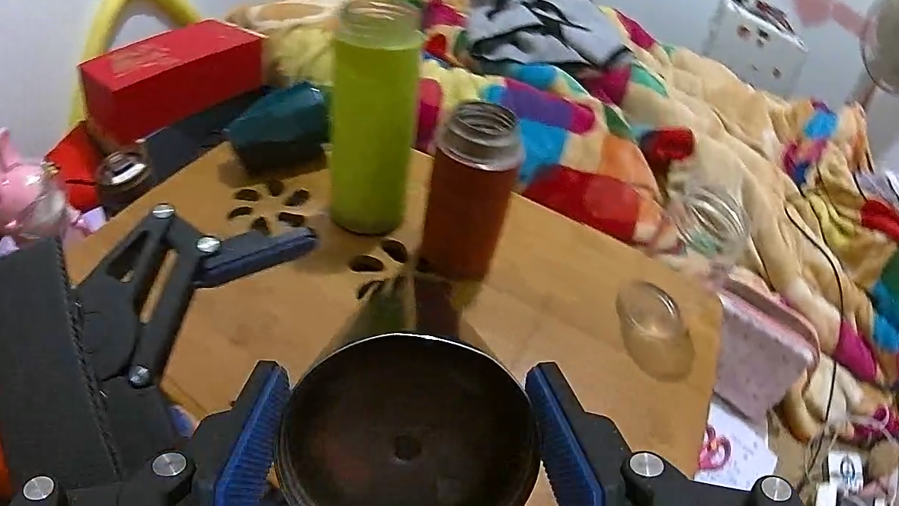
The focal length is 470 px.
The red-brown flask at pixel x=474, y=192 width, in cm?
About 6 centimeters

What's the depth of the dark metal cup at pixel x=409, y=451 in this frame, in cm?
About 13 centimeters

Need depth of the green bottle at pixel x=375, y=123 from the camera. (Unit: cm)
About 32 centimeters

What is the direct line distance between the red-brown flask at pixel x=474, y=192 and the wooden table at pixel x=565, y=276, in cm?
About 13 centimeters

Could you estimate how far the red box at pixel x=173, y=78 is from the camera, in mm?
About 583 millimeters

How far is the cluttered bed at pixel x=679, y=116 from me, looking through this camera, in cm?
About 69 centimeters

